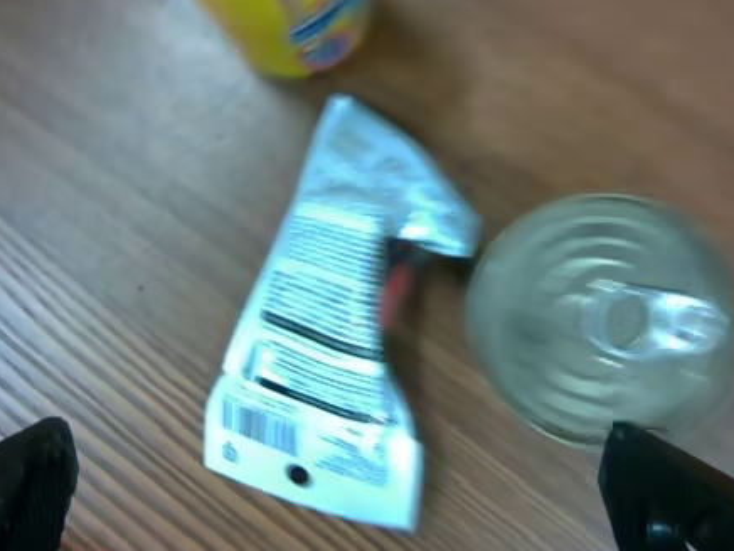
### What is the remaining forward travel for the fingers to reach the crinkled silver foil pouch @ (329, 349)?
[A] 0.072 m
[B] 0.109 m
A

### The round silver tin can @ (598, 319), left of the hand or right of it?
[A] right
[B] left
A

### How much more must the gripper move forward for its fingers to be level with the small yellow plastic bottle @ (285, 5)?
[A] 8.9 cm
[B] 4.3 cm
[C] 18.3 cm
A

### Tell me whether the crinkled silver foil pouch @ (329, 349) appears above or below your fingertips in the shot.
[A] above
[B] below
A

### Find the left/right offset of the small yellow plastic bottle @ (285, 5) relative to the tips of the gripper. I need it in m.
Left by 0.015 m

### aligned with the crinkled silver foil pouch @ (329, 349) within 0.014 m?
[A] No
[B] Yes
A

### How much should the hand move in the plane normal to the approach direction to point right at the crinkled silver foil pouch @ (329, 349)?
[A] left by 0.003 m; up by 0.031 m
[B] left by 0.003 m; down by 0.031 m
B

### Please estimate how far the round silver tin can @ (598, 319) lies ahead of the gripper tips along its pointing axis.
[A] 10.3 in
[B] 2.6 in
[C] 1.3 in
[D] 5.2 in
B

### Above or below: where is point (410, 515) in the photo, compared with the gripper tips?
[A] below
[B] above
A

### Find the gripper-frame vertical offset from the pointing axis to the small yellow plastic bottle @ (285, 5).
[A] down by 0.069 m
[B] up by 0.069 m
B

